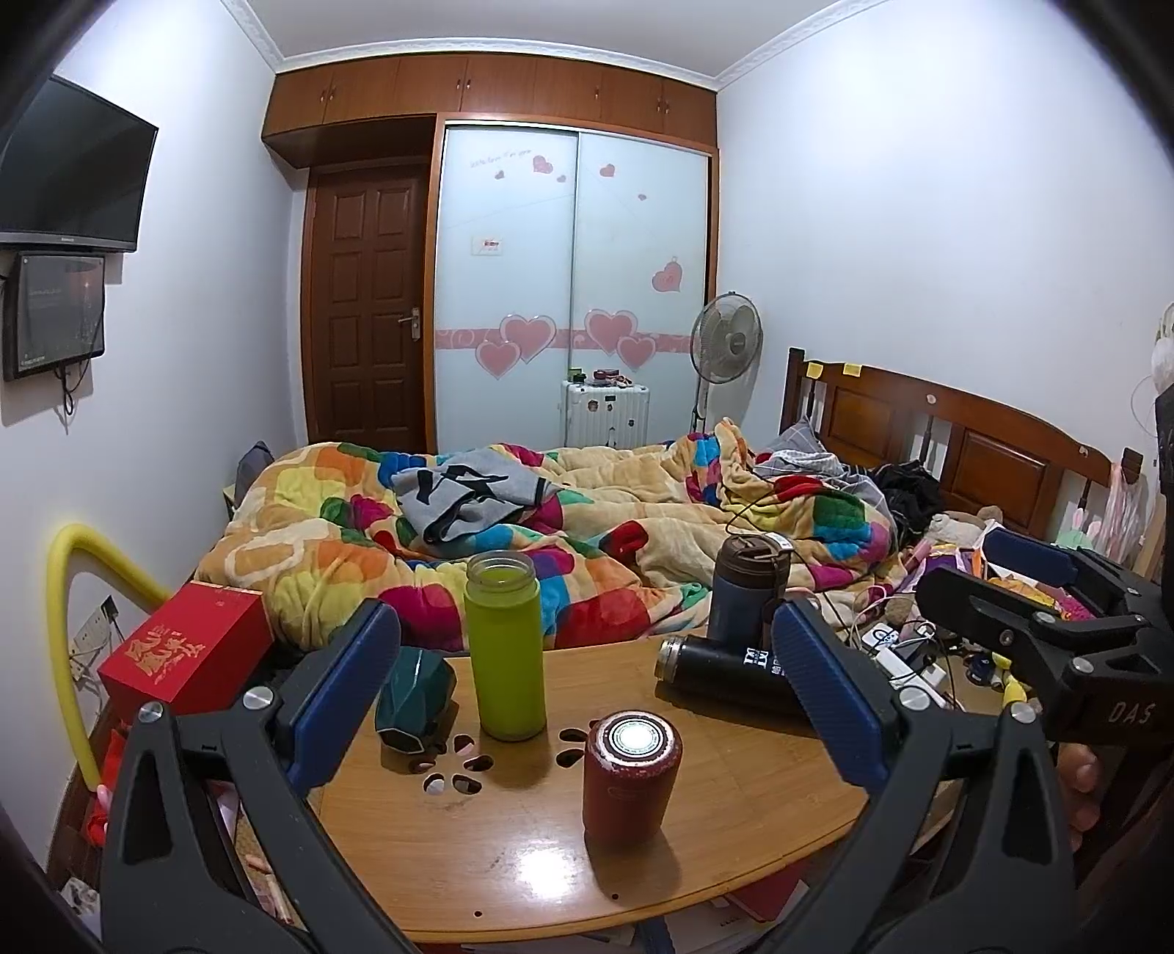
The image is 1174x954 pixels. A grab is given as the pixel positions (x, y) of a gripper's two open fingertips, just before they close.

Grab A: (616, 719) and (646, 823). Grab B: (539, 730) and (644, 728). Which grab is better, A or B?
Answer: A

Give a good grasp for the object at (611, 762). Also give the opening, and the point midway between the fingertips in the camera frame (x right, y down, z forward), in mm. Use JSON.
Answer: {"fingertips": [[569, 757], [691, 774]], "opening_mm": 79, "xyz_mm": [27, 186, 243]}

